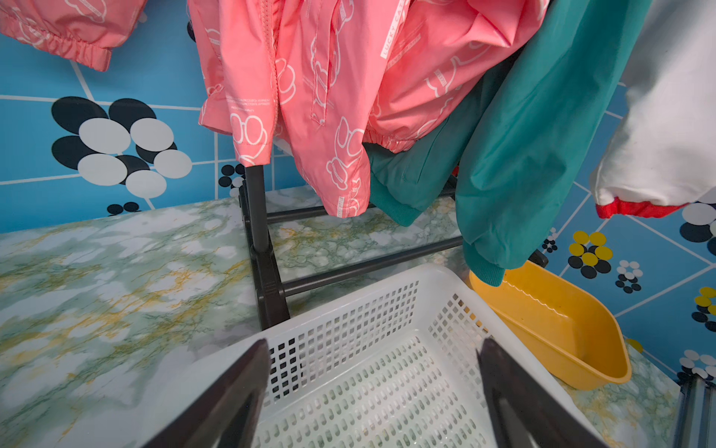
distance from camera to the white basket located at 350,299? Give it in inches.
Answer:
12.2 in
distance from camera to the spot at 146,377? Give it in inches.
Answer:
11.2 in
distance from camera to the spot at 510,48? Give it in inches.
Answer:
6.5 in
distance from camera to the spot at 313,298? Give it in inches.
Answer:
15.9 in
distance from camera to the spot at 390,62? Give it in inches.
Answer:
8.4 in
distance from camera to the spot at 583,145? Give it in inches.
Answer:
7.9 in
